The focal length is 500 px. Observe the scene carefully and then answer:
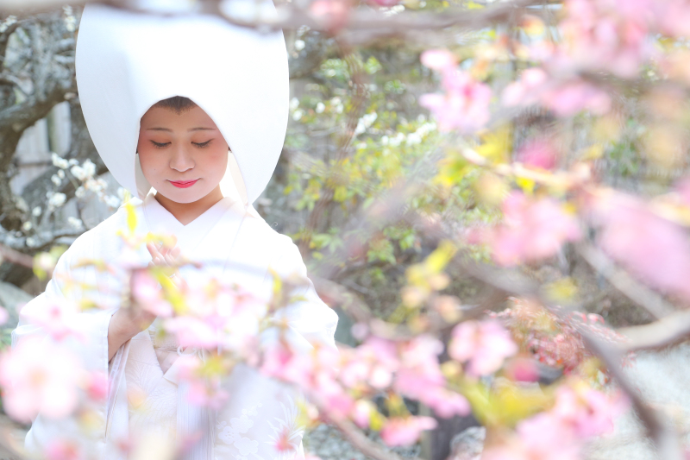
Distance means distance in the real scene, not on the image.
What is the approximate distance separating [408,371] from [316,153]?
2306 mm

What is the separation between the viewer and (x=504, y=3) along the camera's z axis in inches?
18.0

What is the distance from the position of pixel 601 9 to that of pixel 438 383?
1356 mm

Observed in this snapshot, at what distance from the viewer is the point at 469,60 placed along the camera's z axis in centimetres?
341

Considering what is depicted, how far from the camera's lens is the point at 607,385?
2.04 meters

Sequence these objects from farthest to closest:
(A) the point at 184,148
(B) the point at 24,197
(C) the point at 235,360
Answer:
(B) the point at 24,197 > (A) the point at 184,148 > (C) the point at 235,360

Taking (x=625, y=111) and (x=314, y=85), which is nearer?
(x=625, y=111)

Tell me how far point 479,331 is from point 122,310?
1.39m

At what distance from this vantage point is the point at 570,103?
1.48 m

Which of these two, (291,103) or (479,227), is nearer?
(479,227)

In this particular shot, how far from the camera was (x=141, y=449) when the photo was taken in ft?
2.39

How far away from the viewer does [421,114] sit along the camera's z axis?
4.07 meters

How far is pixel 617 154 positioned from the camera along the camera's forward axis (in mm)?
3705

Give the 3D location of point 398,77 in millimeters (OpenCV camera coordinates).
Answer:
(360, -1035, 3369)

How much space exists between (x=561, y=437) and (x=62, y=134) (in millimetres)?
4455

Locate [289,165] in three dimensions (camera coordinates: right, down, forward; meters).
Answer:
(-0.37, -0.43, 3.31)

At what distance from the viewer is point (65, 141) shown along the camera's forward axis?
415 centimetres

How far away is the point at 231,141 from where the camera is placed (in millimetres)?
979

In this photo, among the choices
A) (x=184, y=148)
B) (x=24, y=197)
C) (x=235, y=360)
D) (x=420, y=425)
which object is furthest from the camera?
(x=24, y=197)

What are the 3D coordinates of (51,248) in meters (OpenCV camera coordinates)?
(-1.45, 0.09, 2.46)

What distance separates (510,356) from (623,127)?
1.23 meters

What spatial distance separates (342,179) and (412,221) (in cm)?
31

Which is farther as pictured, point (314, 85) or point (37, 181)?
point (314, 85)
